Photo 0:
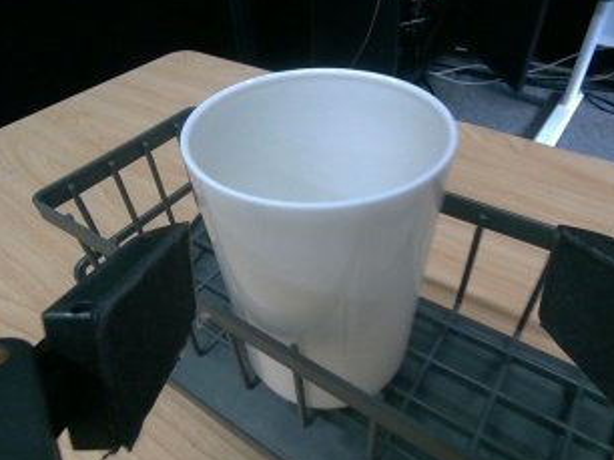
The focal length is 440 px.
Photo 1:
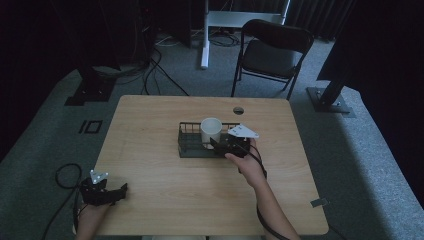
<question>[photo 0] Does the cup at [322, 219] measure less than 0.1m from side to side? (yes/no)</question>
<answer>yes</answer>
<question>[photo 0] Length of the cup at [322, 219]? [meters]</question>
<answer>0.087</answer>
